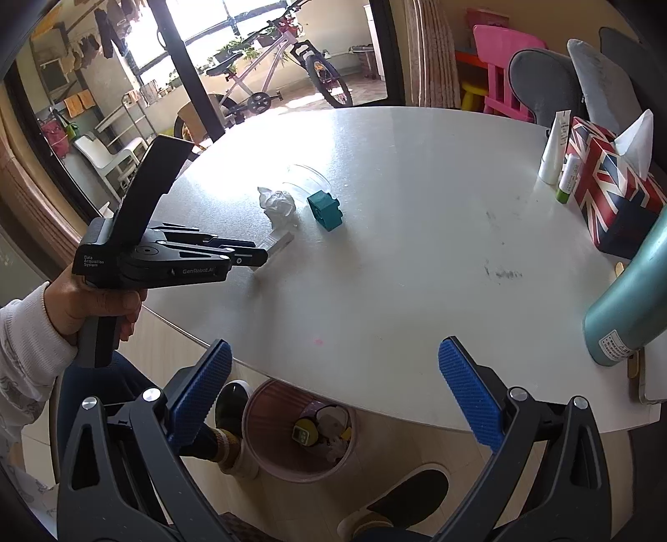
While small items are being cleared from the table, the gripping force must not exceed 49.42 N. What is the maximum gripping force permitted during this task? 49.42 N
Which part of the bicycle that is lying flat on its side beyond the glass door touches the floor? The bicycle is standing upright, not lying flat.
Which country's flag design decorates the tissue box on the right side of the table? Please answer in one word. Britain
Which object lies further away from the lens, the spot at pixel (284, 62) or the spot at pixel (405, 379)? It would be the spot at pixel (284, 62).
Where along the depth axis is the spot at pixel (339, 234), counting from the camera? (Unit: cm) Depth: 27.0 centimetres.
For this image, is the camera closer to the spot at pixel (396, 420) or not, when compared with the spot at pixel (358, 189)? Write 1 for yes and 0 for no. 1
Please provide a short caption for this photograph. Handheld gripper at a white table
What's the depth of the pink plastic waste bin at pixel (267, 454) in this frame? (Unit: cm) Somewhere near 38.2 centimetres.
